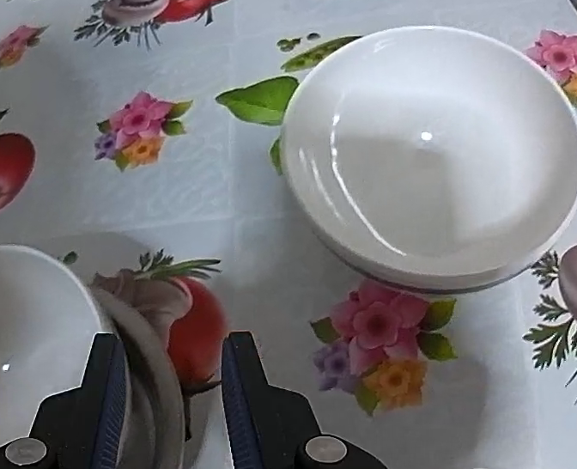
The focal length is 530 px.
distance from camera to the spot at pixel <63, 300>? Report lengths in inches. 6.7 inches
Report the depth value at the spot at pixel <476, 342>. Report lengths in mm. 199 millimeters
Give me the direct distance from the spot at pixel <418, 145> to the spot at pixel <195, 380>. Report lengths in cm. 13.6 centimeters
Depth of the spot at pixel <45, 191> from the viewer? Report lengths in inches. 10.9 inches
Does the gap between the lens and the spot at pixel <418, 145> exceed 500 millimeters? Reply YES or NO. NO
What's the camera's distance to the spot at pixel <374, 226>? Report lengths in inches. 8.0 inches
